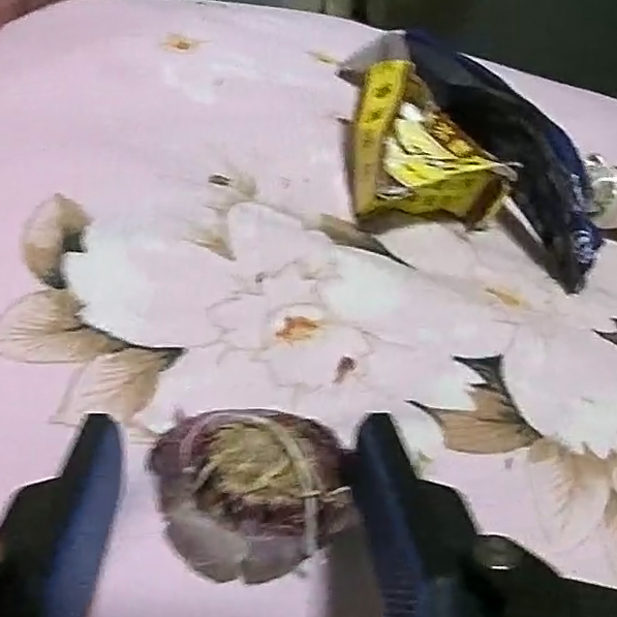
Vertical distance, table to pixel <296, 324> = 0 cm
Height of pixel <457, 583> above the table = 4 cm
